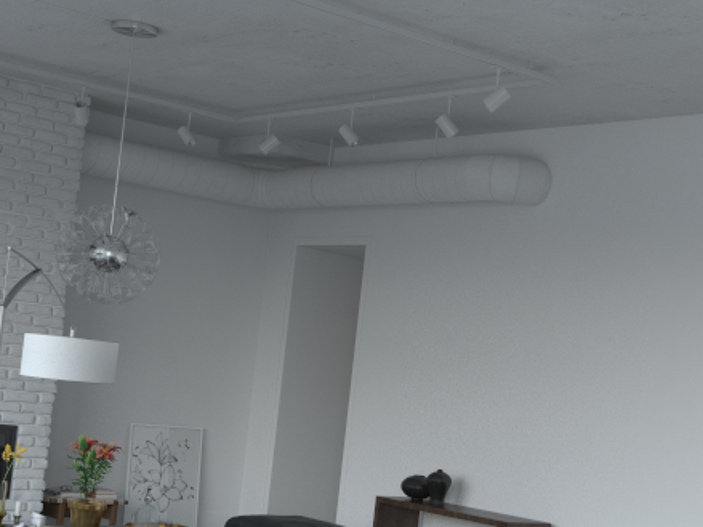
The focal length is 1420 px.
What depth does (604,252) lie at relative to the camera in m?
8.97

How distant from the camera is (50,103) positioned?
1036 cm

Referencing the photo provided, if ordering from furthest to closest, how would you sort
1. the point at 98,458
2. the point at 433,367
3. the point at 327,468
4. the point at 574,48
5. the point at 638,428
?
the point at 327,468, the point at 433,367, the point at 638,428, the point at 98,458, the point at 574,48

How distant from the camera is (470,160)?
31.2 feet

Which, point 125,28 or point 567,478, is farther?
point 567,478

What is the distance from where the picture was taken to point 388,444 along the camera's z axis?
10.5m

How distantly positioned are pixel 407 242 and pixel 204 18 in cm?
328

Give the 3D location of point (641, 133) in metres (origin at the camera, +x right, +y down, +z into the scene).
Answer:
(1.82, -0.82, 8.85)

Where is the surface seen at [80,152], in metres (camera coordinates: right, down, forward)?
(-1.90, -0.77, 10.50)

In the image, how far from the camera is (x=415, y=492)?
31.9ft

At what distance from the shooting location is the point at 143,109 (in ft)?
35.7

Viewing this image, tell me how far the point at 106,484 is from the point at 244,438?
1259 mm

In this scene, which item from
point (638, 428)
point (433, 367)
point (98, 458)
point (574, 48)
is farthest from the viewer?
point (433, 367)

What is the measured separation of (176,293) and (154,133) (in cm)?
127

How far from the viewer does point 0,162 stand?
33.3ft

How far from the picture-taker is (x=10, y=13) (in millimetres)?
8284

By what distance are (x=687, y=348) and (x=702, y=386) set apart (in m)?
0.26

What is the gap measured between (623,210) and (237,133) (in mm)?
3704

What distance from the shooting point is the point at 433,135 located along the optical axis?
10394mm

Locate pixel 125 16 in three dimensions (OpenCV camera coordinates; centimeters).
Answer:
(-120, -132, 798)

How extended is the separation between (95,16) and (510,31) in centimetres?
237

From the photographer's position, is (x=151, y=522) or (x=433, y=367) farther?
(x=433, y=367)

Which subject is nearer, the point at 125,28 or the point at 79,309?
the point at 125,28
